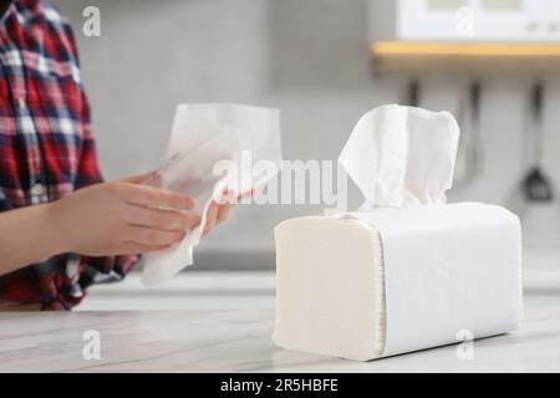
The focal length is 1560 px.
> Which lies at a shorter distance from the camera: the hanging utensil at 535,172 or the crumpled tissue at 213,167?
the crumpled tissue
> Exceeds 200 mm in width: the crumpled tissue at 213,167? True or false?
false
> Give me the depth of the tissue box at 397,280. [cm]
143.7 cm
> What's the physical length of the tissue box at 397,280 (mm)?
228 mm
